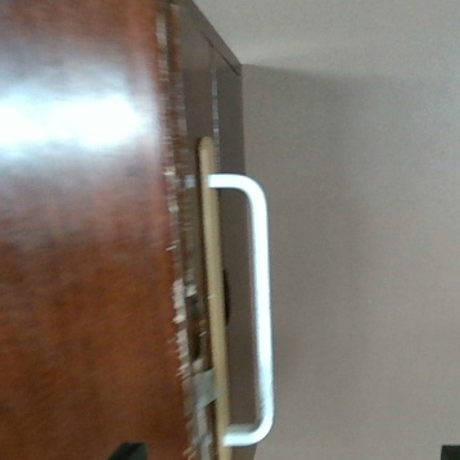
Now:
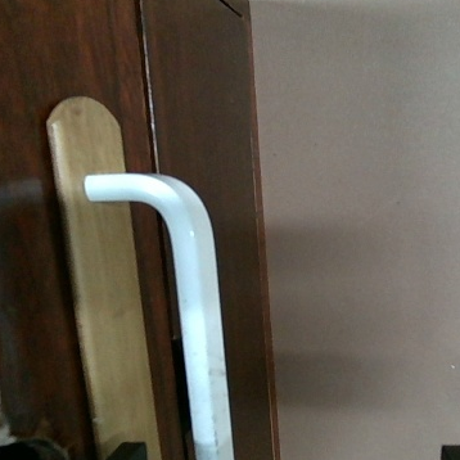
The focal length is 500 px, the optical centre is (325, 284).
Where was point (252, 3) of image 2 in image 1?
[243, 66]
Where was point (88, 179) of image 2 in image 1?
[209, 176]
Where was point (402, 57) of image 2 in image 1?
[339, 107]
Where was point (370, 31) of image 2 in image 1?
[319, 89]
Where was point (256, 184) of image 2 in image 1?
hidden
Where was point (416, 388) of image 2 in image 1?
[347, 317]
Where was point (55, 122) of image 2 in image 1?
[202, 149]
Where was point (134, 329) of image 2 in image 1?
[216, 257]
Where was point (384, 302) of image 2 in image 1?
[327, 261]
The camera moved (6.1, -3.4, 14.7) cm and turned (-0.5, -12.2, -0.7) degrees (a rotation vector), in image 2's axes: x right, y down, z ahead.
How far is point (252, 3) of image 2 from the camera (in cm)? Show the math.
Same point in image 1: (243, 66)
Lens distortion: small
Without the rotation = (243, 66) rotated by (0.5, 12.2, 0.7) degrees = (353, 63)
Disparity in x = 353 − 252 = 101 px
Pixels from centre = 353 − 325 = 28 px
Depth = (focal length × move right − pixels from centre × move ahead) ÷ disparity = (500 × 6.1 − 28 × 14.7) ÷ 101 = (3050 − 411.6) ÷ 101 = 2638.4 ÷ 101 = 26.1 cm
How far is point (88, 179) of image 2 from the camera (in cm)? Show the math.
Same point in image 1: (209, 176)
Lens distortion: small
Without the rotation = (209, 176) rotated by (0.5, 12.2, 0.7) degrees = (319, 173)
Disparity in x = 319 − 88 = 231 px
Pixels from centre = 319 − 325 = -6 px
Depth = (focal length × move right − pixels from centre × move ahead) ÷ disparity = (500 × 6.1 − (-6) × 14.7) ÷ 231 = (3050 − (-88.2)) ÷ 231 = 3138.2 ÷ 231 = 13.6 cm
